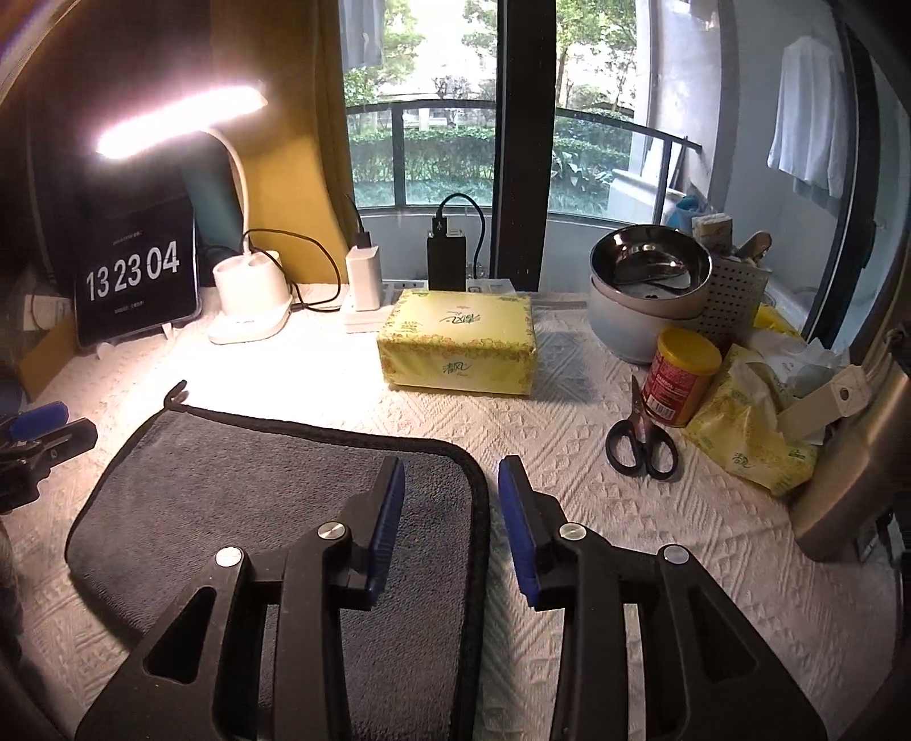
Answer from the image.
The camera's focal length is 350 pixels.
Sliding the camera sideways to centre the lamp at (251,286), which way should it move, left or right? Format: JSON
Answer:
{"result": "left"}
If the camera were level and pointing due south, would the lamp at (251,286) be toward the east or west? Format: JSON
Answer:
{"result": "east"}
